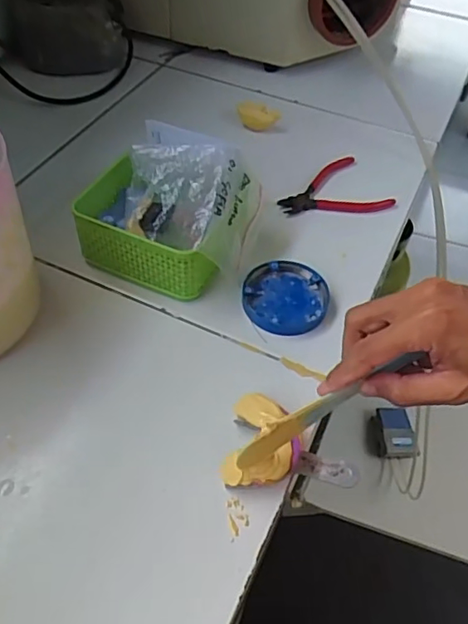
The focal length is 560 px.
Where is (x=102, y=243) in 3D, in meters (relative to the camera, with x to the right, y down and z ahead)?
(-0.118, -0.062, 0.497)

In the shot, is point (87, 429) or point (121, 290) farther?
point (121, 290)

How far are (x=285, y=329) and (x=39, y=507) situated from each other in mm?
239

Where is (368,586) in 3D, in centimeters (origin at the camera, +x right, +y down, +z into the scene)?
(27.3, 55.5, 114.0)

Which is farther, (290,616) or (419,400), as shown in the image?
(290,616)

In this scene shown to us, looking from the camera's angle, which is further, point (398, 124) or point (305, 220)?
point (398, 124)

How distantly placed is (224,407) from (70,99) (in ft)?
1.602

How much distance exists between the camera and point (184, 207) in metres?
0.491

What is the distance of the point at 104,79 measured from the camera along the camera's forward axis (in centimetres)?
76.5

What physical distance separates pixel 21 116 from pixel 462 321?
583 millimetres

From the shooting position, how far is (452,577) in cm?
116.2

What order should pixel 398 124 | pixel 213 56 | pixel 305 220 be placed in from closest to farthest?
pixel 305 220 < pixel 398 124 < pixel 213 56

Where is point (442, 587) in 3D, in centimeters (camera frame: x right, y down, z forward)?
(42.4, 56.1, 114.9)

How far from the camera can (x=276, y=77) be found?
77.6 cm

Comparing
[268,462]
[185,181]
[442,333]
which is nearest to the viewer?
[442,333]

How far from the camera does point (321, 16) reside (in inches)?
28.31

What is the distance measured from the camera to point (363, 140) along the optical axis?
2.368 ft

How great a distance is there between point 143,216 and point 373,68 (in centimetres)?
49.4

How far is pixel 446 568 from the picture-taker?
3.842 ft

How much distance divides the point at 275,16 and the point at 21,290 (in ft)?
1.780

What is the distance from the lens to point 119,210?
21.45 inches

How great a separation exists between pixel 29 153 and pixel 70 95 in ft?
0.379

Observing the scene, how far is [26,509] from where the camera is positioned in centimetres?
38.6
